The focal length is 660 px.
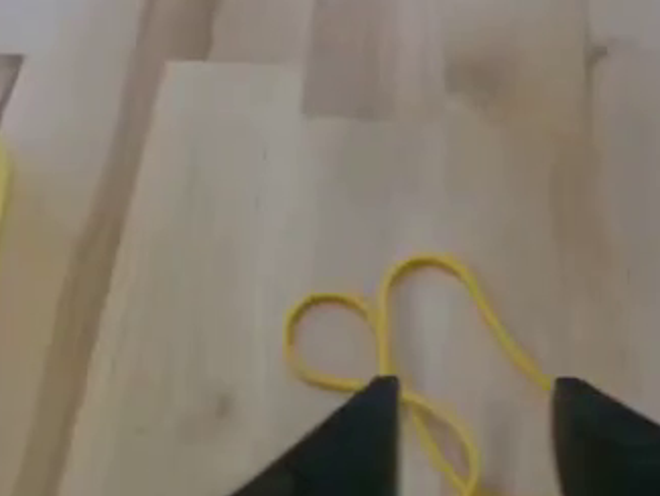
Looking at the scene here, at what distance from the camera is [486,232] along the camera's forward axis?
0.182m

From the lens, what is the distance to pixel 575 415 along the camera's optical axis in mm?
86

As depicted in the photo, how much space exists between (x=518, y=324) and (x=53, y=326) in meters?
0.121

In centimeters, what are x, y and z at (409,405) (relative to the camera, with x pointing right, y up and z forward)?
(2.0, -3.9, 16.1)

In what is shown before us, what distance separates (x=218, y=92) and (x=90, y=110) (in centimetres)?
3.8

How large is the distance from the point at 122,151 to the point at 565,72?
13.8 cm

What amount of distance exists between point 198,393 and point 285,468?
9.9 cm

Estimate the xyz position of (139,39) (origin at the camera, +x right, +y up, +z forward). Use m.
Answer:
(-0.060, 0.066, 0.225)

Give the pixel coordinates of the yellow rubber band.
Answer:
[439, 413]

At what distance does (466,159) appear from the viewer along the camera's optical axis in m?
0.194

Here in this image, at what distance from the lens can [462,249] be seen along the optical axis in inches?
7.09

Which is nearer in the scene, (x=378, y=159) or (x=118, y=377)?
(x=118, y=377)

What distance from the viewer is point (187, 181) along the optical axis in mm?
197

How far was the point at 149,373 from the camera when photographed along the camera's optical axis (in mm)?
171

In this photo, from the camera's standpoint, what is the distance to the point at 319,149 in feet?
0.653

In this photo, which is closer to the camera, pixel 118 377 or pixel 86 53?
pixel 118 377

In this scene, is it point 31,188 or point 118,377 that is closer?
point 118,377

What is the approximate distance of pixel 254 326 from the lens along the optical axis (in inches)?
6.86
